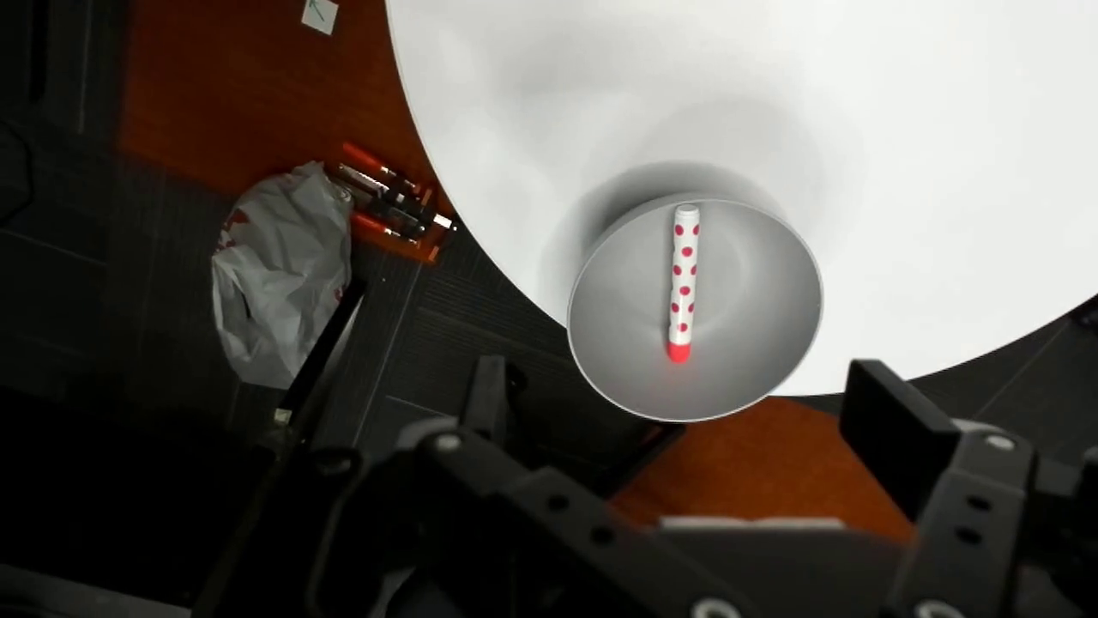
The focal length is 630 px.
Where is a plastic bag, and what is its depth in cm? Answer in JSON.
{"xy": [280, 260], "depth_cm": 101.0}
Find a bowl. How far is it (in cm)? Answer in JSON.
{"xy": [760, 288], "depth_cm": 47.3}
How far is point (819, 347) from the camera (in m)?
0.520
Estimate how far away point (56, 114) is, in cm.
112.8
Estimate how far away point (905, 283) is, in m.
0.492
